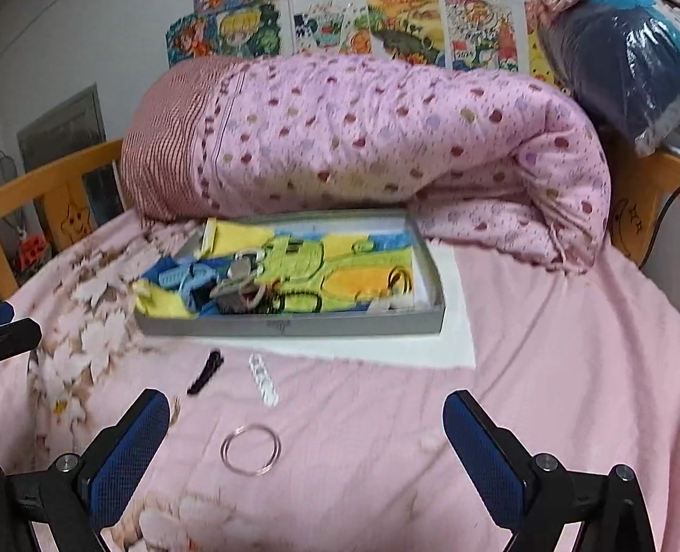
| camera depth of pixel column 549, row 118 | 0.34 metres |
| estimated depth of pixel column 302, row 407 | 0.26 metres |
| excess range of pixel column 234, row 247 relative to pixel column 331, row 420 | 0.27 metres |
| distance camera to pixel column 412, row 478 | 0.19 metres |
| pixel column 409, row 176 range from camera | 0.45 metres |
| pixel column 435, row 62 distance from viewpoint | 0.95 metres |
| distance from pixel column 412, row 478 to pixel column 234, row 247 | 0.43 metres |
